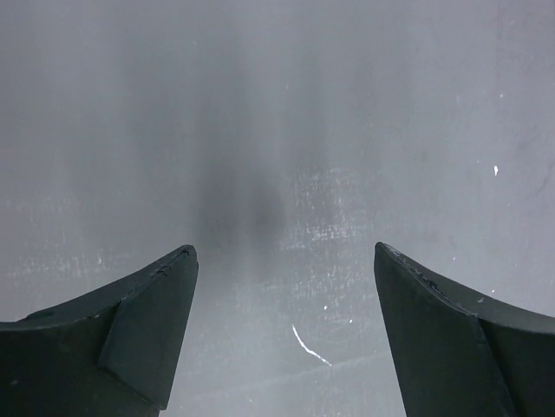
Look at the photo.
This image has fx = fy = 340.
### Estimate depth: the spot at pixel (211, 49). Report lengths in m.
0.183 m.

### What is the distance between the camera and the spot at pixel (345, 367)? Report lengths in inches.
8.8 in.

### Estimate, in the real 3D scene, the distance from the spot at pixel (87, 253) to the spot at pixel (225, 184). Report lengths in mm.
82 mm.

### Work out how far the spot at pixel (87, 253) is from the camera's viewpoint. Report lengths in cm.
17.7 cm.

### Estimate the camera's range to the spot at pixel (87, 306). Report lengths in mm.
81 mm.

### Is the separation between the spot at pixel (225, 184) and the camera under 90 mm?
Nope.

